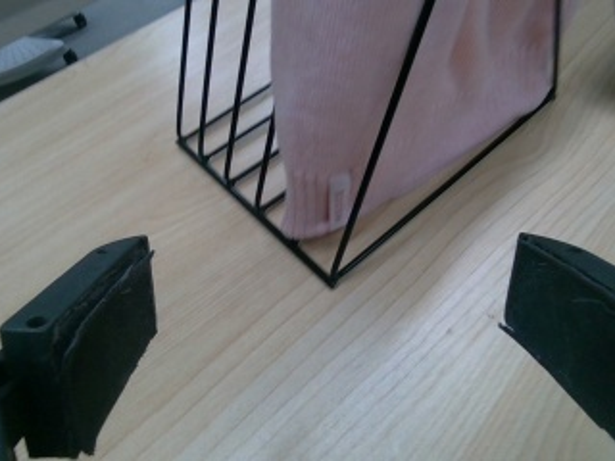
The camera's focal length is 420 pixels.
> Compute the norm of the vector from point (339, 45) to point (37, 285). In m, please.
0.210 metres
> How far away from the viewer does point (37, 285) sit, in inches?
9.1 inches
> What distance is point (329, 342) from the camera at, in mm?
190 millimetres
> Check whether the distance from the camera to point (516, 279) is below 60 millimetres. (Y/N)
N
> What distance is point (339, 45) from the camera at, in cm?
14.4 centimetres
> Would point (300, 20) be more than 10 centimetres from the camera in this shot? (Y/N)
Y
